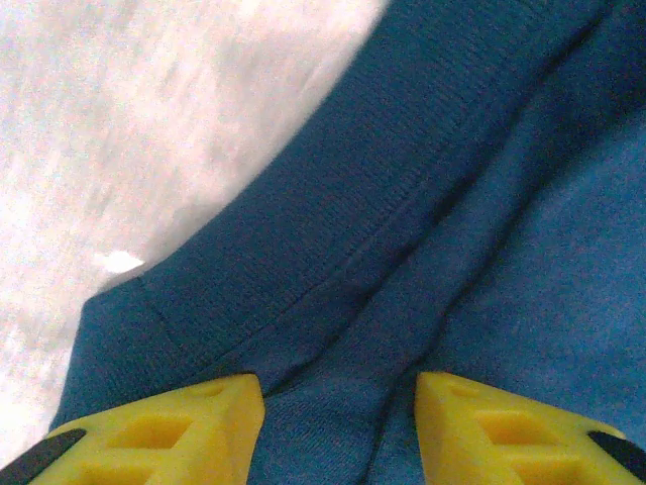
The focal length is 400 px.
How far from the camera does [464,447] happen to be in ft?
0.20

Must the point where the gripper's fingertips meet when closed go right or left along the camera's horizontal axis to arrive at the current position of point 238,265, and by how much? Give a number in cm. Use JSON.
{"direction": "left", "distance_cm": 1.7}

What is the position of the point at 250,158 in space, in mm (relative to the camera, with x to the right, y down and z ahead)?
(-14, -16, 73)

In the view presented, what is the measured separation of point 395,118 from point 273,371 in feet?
0.17

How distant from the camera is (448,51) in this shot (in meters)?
0.07

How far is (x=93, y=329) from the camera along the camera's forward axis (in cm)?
7.8

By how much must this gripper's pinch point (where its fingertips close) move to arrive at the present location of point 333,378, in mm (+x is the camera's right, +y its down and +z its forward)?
(0, -7, -12)

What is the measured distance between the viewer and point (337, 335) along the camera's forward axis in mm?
80

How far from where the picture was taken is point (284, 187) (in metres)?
0.07

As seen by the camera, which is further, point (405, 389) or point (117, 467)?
point (405, 389)

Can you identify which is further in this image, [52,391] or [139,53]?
[52,391]

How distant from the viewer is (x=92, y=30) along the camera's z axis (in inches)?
2.54

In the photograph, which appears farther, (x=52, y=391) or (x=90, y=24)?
(x=52, y=391)

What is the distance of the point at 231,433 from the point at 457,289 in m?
0.05

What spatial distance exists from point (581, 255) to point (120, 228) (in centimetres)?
8.8

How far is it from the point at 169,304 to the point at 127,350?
1.2 cm

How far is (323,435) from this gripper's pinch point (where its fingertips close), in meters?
0.01

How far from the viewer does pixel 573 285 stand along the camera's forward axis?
7.5 cm

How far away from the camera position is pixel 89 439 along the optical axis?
2.43 inches

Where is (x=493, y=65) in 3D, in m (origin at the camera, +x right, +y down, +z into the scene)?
(0.027, -0.029, 0.065)

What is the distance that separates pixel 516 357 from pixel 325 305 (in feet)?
0.13

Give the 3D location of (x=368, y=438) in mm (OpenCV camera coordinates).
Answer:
(9, 43, 87)

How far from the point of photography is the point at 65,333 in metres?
0.08

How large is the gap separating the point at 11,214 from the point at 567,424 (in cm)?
10.5
